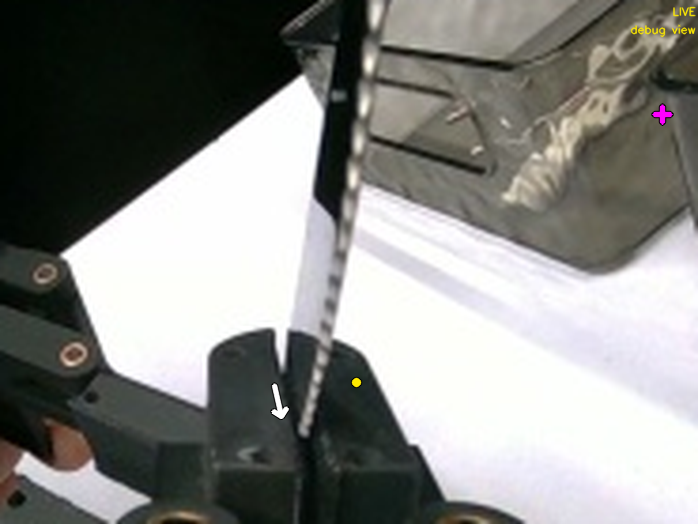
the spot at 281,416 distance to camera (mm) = 84
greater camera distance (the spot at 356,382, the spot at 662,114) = spot at 662,114
